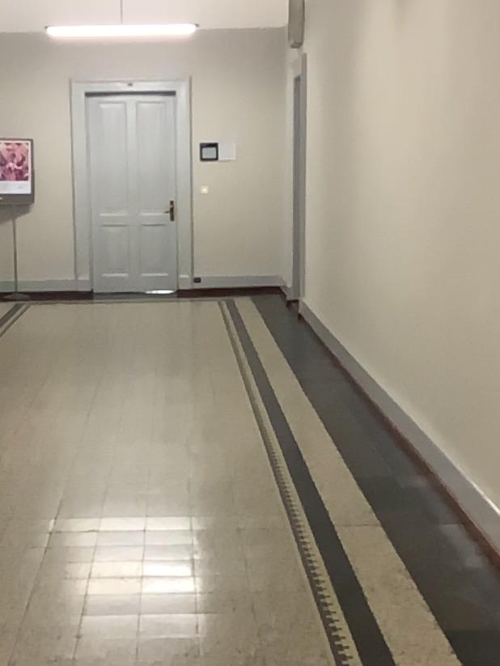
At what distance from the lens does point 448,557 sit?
5.03 metres

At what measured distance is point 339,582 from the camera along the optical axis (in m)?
4.67

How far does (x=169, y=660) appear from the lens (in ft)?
13.0

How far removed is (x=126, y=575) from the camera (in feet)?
15.5

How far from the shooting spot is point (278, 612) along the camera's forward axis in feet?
14.4
